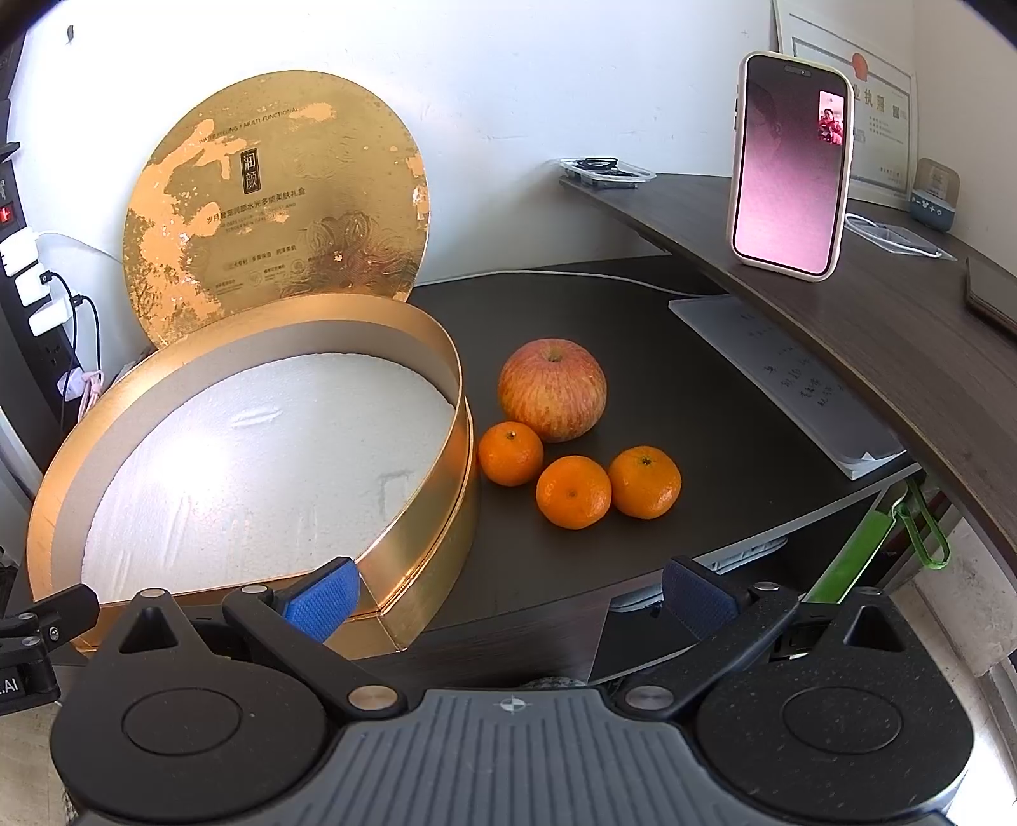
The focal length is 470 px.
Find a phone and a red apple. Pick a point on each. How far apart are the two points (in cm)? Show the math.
Phone: pixel (796, 107), depth ≈ 21.3 cm
Red apple: pixel (552, 388), depth ≈ 31.4 cm
Offset in the image plane ≈ 24.7 cm
Depth offset = 31.4 - 21.3 = 10.1 cm
Distance = √(offset in the image plane² + depth offset²) = √(24.7² + 10.1²) = 26.7 cm
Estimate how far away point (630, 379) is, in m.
0.411
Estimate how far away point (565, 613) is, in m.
0.271
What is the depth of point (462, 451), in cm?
25.4
